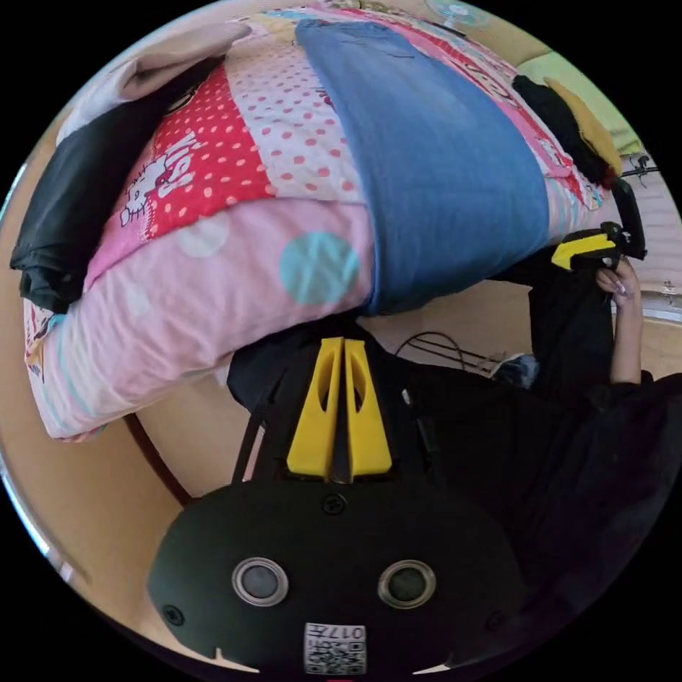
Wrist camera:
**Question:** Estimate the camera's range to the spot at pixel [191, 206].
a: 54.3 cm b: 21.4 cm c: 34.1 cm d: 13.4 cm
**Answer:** d

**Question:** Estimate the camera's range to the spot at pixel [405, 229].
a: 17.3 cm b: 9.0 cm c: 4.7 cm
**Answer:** a

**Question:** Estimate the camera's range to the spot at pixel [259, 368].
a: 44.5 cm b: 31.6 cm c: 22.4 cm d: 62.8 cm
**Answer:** c

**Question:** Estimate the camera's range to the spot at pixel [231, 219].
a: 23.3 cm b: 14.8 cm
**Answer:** b

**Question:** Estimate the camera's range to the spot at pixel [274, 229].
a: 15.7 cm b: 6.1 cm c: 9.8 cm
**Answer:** a

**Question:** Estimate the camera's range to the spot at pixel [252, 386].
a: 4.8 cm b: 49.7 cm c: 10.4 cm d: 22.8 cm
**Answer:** d

